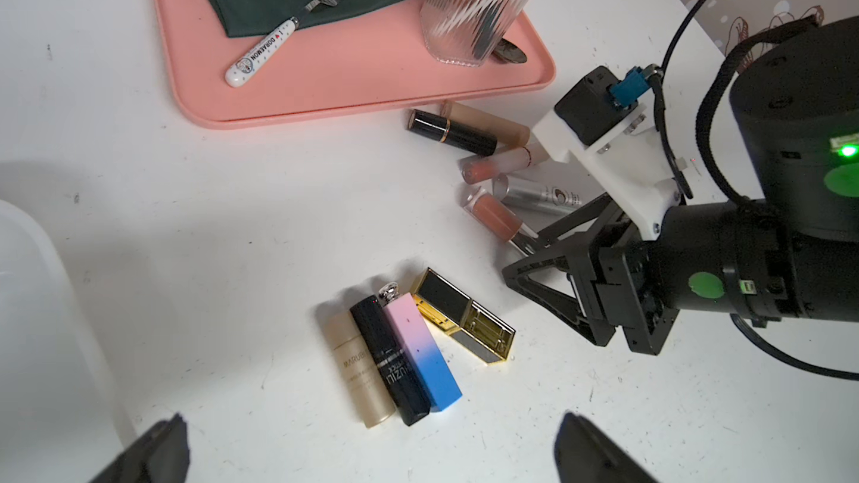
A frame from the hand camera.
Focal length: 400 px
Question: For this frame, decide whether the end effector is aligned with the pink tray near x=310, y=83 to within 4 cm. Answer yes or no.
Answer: no

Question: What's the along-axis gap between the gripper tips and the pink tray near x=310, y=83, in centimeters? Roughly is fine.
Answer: 29 cm

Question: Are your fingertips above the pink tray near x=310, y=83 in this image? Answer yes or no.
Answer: no

